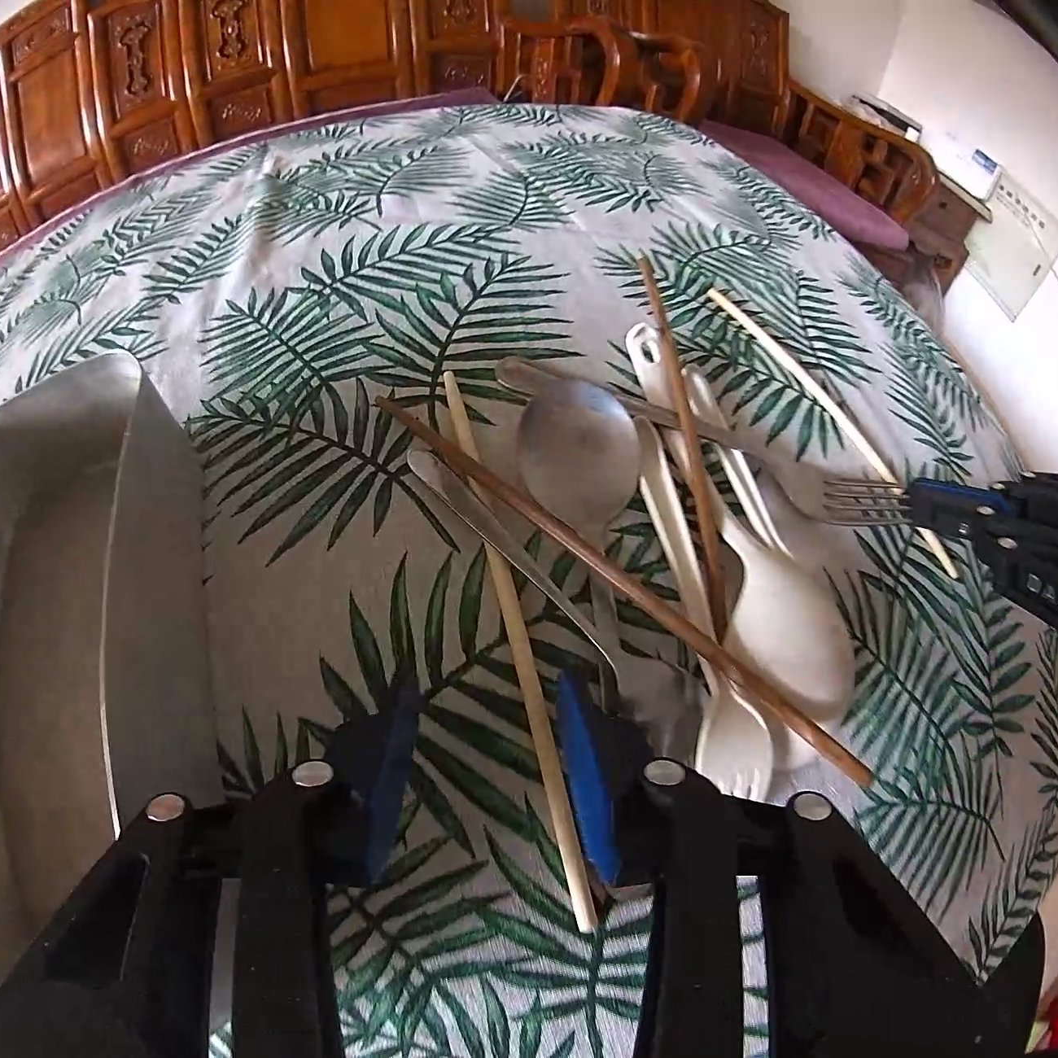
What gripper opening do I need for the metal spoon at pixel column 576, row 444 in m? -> 0.045 m
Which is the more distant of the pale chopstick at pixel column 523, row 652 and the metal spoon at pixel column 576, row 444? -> the metal spoon
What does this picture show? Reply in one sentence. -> It shows robot grippers over a jumble of mixed utensils on a leaf-print tablecloth beside a grey container.
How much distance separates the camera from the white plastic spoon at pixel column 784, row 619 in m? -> 0.126 m
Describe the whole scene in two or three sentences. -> A pile of chopsticks, spoons and forks lies on a table covered with a green leaf-patterned cloth, with a grey open container on the left. Black gripper jaws with blue pads reach in from the bottom, and another gripper is at the right by a metal fork. Carved wooden seating with purplish cushions stands behind the table.
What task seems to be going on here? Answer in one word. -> Sorting
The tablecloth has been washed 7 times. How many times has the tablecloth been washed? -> 7 times
